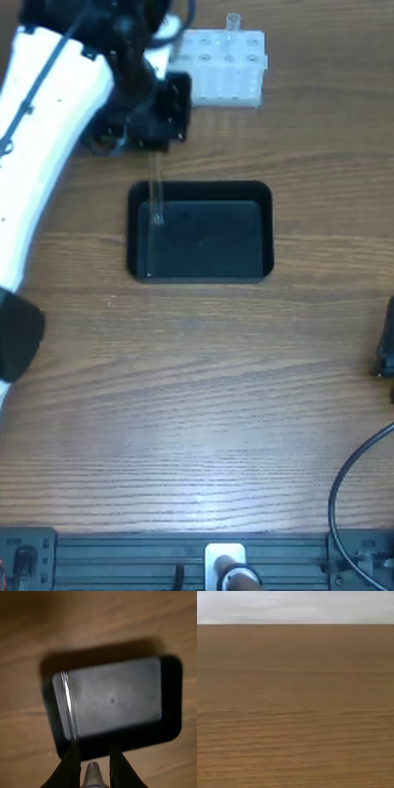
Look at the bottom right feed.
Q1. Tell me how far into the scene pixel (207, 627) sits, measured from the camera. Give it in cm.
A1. 61.0 cm

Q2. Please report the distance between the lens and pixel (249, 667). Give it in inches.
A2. 19.6 in

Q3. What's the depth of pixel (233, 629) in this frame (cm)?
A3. 60.4 cm

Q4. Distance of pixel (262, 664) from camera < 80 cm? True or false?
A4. true

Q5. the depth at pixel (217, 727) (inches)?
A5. 15.1 in

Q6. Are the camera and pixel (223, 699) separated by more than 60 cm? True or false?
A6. false

